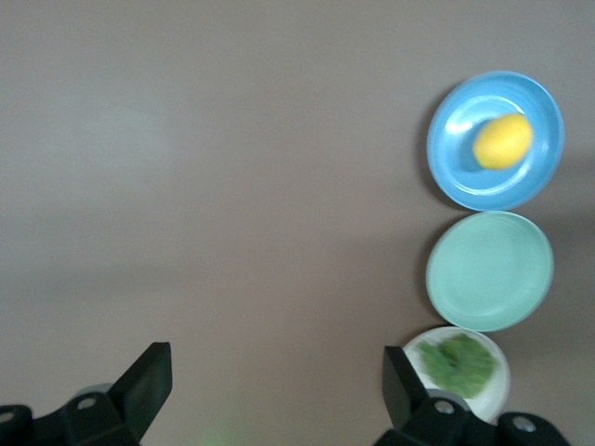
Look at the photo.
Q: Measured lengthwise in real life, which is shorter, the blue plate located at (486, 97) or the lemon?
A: lemon
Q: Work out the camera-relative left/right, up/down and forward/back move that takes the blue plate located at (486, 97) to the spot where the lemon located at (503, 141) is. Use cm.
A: right by 0.4, down by 7.3, back by 3.5
